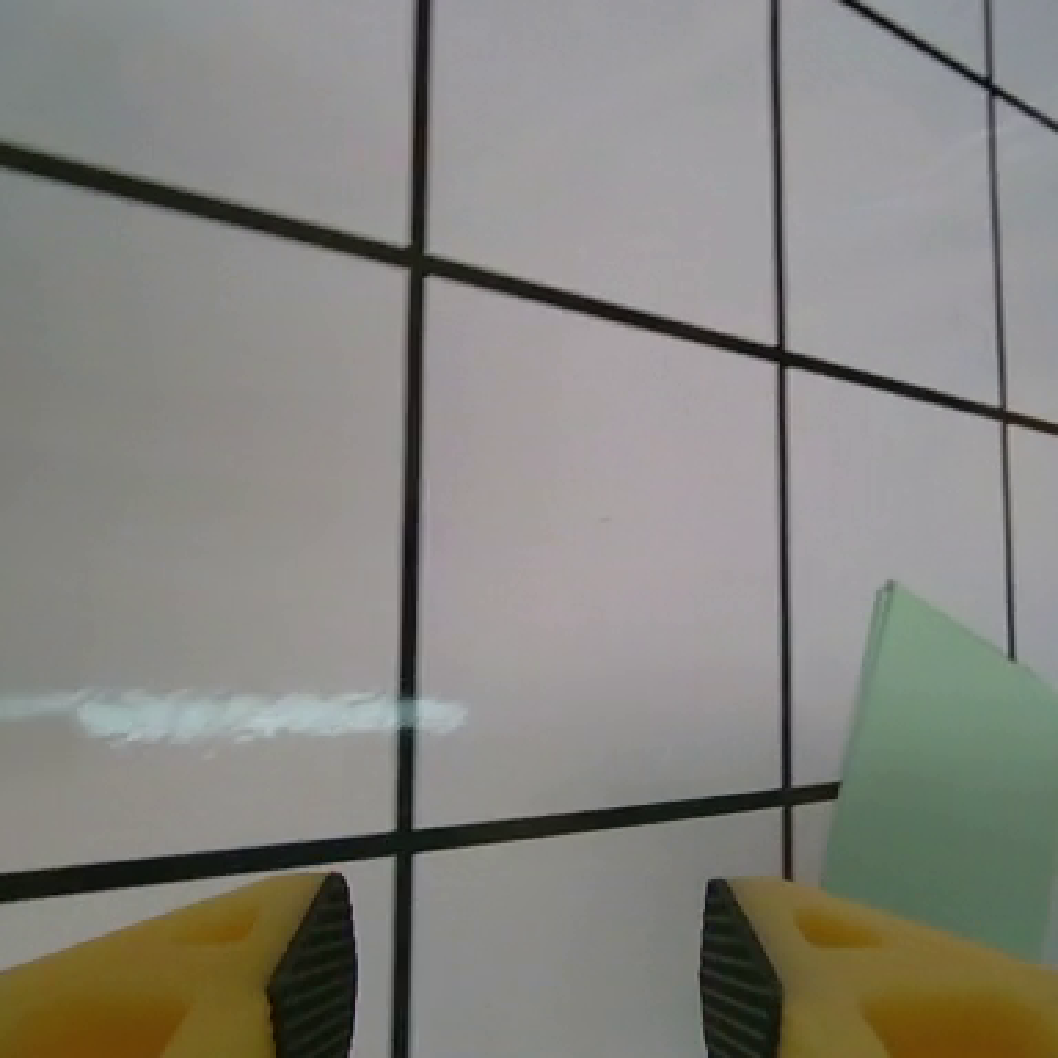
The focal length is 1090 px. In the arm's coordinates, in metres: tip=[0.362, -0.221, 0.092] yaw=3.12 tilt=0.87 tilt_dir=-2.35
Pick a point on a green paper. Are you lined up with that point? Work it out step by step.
Green paper: at (954, 772)
Where the gripper would land, going straight down: (163, 823)
Error right in the picture ≈ 0.209 m
Error up in the picture ≈ -0.003 m
Picture right, in the arm's axes = (cos(yaw), sin(yaw)) = (cos(3.12), sin(3.12)) = (-1.000, 0.022)
Picture up, in the arm's axes = (-sin(yaw), cos(yaw)) = (-0.022, -1.000)
Move = error right * picture right + error up * picture up = 0.209 * (-1.000, 0.022) + (-0.003) * (-0.022, -1.000) = (-0.209, 0.008) m
Goal = tip + move = (0.362, -0.221) + (-0.209, 0.008) = (0.153, -0.213) m
Length of the move = sqrt((-0.209)^2 + 0.008^2) = 0.209 m
Lined up (within 0.02 m)? 0.209 >= 0.02, so no
